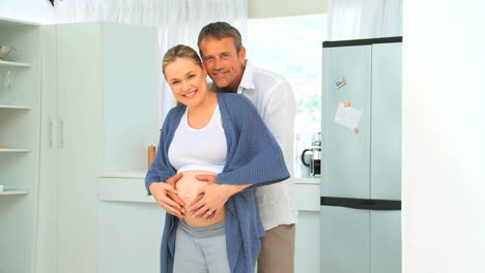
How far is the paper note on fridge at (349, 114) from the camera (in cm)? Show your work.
Edges: (336, 110), (360, 120)
Physical span ≈ 15.9 cm
Apparent span = √((360 - 336)² + (120 - 110)²) = 26 px
Focal length ≈ 560 px
Distance = focal length × physical span / apparent span = 560 × 15.9 / 26 = 342.5 cm
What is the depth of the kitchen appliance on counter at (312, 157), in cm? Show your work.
Edges: (314, 133), (313, 176)
Physical span ≈ 29.1 cm
Apparent span = √((314 - 313)² + (176 - 133)²) = 43 px
Distance = focal length × physical span / apparent span = 560 × 29.1 / 43 = 379.0 cm
